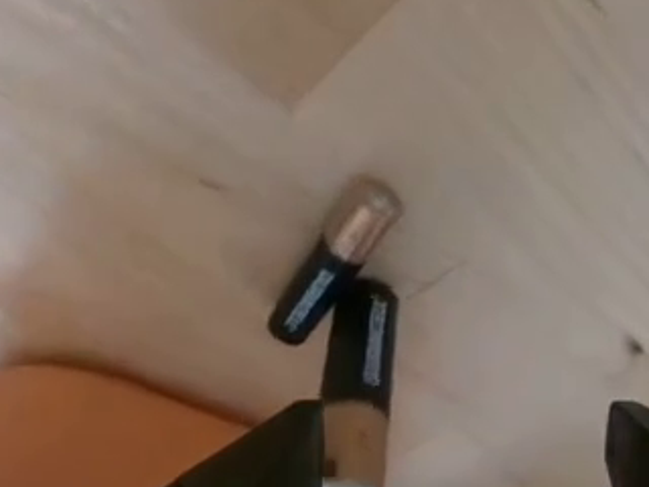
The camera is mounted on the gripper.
Expressed in the hand's own frame, the displacement to the orange tray near (43, 457) is 9.3 centimeters to the left, 2.7 centimeters down and 3.0 centimeters forward.
